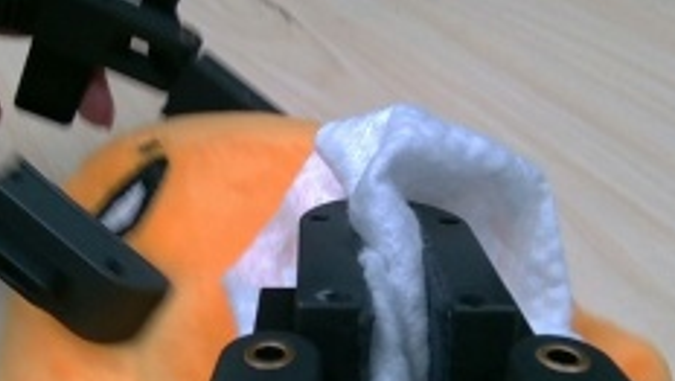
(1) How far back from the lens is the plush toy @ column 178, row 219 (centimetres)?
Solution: Roughly 11.9 centimetres
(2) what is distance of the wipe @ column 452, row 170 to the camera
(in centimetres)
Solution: Roughly 11.1 centimetres
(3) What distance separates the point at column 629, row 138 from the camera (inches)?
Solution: Roughly 11.0 inches
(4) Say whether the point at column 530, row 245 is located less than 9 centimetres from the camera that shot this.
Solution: No
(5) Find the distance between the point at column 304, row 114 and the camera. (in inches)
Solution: Roughly 11.8 inches
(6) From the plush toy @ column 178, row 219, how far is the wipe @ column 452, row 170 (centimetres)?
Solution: Roughly 5.1 centimetres
